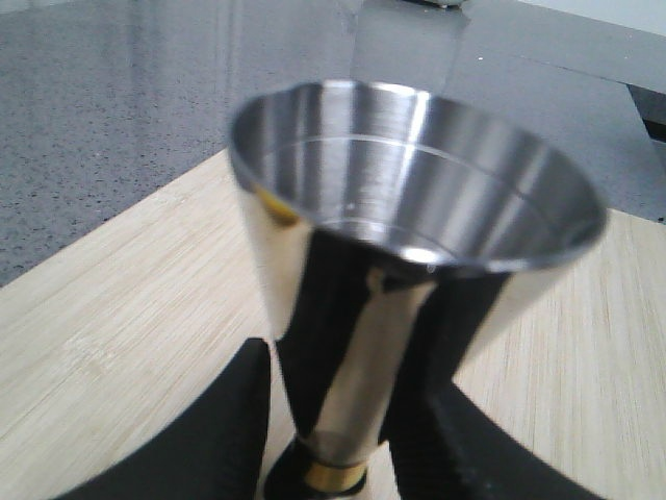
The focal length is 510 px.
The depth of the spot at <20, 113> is 34 centimetres.
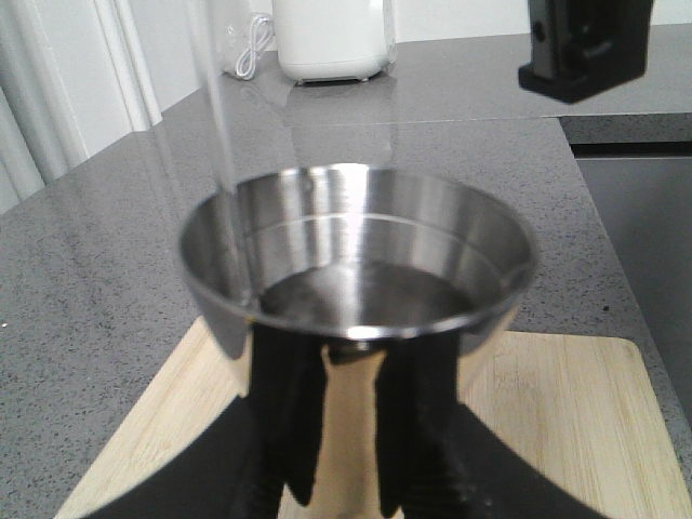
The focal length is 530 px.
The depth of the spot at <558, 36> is 11 centimetres.
